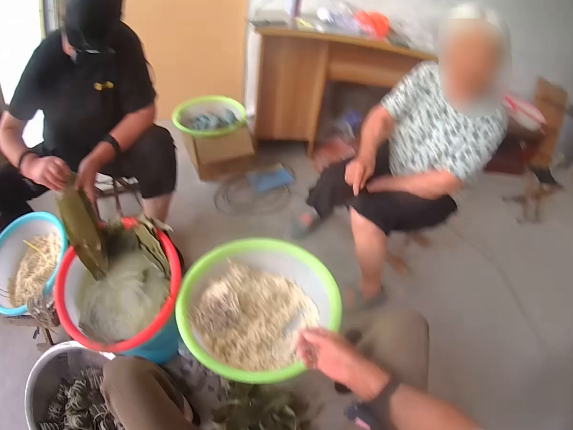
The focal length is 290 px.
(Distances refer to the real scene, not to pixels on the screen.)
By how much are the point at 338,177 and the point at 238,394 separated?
771 millimetres

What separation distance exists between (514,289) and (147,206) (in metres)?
1.725

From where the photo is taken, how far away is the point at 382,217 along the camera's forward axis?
86.6 cm

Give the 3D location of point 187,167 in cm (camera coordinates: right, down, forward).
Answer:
(-48.2, -23.2, 134.9)

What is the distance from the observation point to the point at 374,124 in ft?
2.881

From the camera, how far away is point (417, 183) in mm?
821

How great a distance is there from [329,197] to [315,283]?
1.174ft

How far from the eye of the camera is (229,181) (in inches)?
54.45

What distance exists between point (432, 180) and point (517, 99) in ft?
4.116

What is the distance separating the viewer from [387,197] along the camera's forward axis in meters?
0.871

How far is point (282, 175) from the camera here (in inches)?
59.31

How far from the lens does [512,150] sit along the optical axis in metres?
1.980

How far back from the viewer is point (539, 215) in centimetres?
148.6

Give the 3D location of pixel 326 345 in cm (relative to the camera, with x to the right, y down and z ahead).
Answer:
(6.6, 22.4, 46.0)

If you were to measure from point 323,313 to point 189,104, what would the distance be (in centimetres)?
131.1

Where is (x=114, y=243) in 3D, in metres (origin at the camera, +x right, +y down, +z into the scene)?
(-0.494, 0.081, 0.726)

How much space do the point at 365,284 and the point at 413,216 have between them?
0.283 m

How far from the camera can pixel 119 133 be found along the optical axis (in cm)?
74.5
